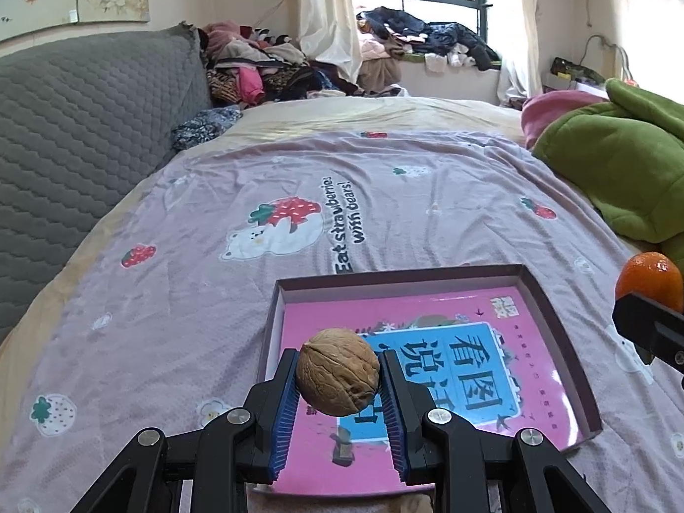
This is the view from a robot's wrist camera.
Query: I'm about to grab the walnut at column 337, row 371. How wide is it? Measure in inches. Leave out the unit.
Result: 1.1
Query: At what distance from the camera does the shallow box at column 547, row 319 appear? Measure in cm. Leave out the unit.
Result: 28.0
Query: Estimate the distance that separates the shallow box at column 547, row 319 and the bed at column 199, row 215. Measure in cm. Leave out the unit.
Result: 55.1
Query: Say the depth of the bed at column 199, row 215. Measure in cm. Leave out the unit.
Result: 49.9
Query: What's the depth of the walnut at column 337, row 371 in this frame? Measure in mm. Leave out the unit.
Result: 97
